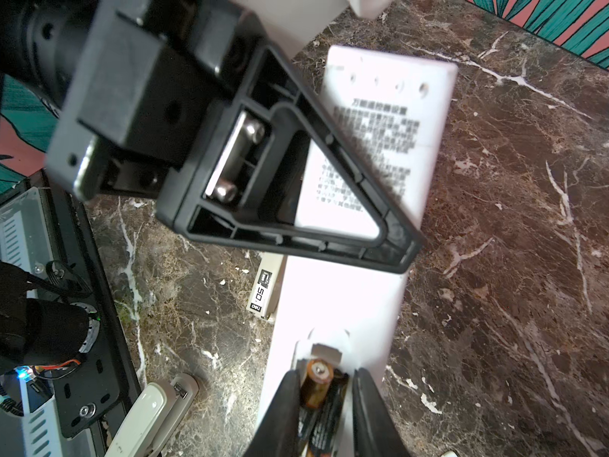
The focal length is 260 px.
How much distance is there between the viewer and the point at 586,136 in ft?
0.975

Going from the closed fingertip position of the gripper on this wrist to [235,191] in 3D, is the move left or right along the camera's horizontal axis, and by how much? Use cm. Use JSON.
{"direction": "left", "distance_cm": 3.0}

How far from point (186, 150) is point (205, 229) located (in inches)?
0.99

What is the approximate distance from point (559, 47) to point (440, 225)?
1.080 ft

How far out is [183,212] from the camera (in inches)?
3.49

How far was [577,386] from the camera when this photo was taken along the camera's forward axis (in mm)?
210

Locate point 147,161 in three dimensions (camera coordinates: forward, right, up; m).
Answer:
(0.088, -0.050, 0.020)

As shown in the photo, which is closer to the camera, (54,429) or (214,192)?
(214,192)

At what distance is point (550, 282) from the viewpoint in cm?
24.7

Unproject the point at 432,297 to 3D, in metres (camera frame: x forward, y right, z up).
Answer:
(0.268, 0.140, -0.071)

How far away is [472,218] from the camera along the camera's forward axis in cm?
29.0

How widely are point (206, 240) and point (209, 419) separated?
0.267m

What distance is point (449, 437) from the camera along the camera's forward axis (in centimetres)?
21.9

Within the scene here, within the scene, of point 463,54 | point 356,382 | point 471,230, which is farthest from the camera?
point 463,54

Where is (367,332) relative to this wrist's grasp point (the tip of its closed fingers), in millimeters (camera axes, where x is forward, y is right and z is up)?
(3, 18, 16)

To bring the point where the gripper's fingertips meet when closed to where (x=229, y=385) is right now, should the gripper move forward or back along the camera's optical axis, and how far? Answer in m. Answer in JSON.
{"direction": "forward", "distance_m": 0.188}

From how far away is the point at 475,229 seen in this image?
0.284 meters

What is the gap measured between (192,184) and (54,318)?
326 mm

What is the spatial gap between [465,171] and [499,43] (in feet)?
0.764

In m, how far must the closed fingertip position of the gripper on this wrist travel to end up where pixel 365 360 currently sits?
0.019

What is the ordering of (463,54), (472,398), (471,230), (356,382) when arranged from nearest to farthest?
(356,382)
(472,398)
(471,230)
(463,54)

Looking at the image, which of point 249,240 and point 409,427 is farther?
point 409,427

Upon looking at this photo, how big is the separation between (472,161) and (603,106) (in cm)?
18.3

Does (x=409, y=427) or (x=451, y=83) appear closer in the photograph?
(x=451, y=83)

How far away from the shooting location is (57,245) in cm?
40.9

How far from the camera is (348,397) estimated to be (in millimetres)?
94

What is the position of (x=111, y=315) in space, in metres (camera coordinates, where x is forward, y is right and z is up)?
(0.347, -0.246, -0.105)
